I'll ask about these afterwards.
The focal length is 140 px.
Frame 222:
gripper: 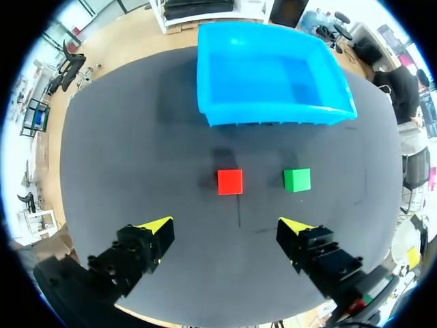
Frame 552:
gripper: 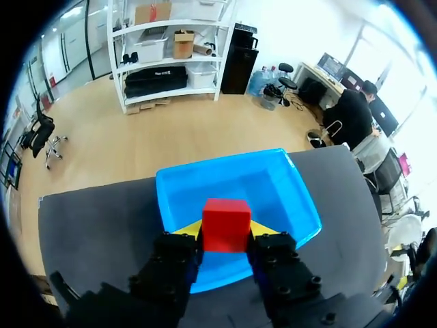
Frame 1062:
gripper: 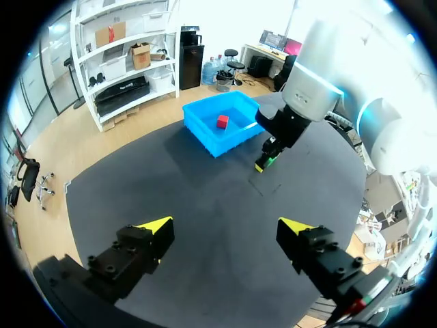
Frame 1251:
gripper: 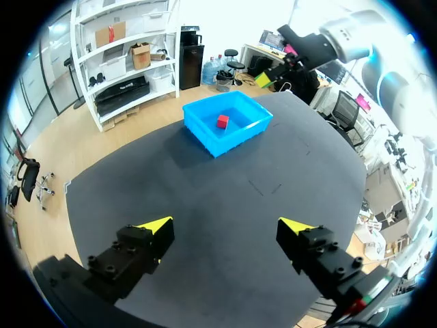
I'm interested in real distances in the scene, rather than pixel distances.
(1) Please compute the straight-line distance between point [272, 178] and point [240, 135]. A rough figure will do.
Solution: 14 cm
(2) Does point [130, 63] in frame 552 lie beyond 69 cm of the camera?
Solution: yes
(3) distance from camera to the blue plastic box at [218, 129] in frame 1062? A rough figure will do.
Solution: 43 cm
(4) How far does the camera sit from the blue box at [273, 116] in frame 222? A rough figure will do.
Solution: 17 cm
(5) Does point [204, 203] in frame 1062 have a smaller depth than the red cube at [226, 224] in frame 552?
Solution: no
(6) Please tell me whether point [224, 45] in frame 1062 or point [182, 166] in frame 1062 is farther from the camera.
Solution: point [224, 45] in frame 1062
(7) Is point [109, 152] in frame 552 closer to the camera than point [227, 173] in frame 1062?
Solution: no
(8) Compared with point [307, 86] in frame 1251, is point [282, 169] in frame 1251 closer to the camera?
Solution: yes
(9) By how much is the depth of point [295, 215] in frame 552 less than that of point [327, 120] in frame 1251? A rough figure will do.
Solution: 114 cm
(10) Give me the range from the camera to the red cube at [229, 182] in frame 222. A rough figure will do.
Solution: 17 cm
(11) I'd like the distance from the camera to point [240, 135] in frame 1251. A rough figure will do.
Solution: 36 cm
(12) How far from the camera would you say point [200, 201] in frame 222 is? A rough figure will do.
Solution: 20 cm
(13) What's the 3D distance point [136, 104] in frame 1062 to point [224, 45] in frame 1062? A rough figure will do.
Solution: 167 cm
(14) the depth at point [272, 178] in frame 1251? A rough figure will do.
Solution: 37 cm
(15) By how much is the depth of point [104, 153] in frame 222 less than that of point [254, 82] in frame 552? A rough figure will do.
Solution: 149 cm
